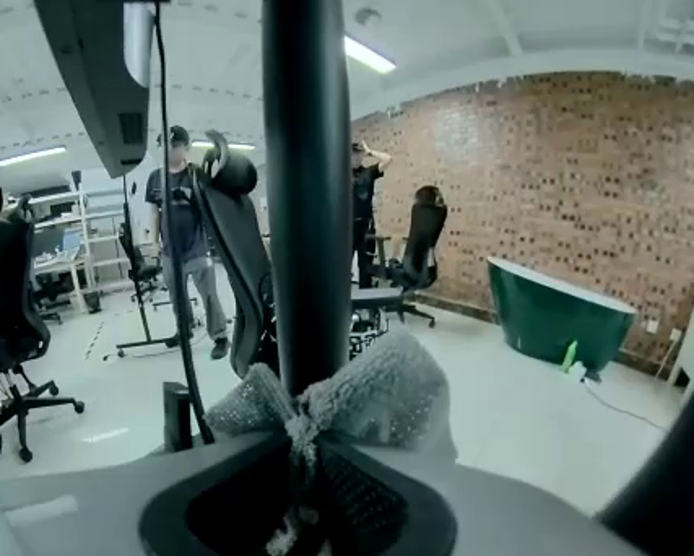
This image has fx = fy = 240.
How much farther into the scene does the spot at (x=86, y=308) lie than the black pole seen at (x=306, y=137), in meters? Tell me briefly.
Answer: Around 1.99 meters, I think.
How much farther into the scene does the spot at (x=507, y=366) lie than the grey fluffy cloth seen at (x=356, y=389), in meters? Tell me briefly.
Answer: Around 1.54 meters, I think.
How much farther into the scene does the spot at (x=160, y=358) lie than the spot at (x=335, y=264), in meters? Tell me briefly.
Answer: Around 1.26 meters, I think.
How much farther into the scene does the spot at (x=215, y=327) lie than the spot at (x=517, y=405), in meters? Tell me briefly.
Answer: Around 0.42 meters, I think.
